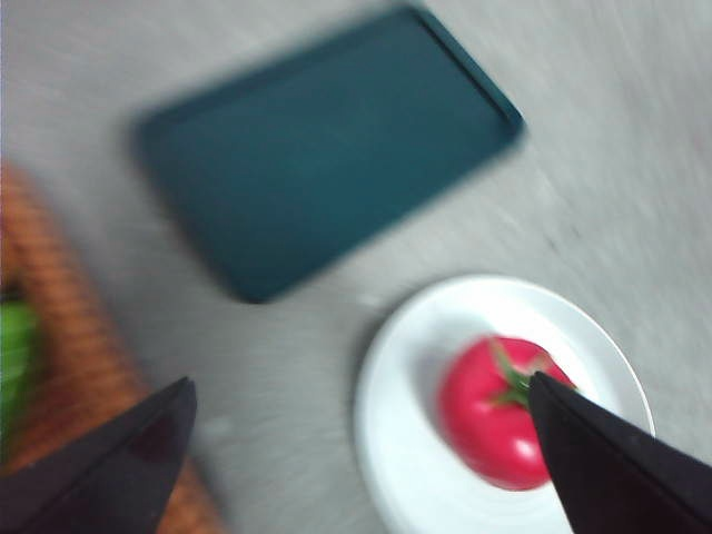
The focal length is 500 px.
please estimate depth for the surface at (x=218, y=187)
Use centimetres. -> 35.2
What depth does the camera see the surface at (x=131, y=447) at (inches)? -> 3.7
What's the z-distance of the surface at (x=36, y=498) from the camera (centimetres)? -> 7.4
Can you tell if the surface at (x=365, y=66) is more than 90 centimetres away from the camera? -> No
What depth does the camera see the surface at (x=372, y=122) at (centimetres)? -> 39.2
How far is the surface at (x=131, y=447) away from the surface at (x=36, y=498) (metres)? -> 0.021
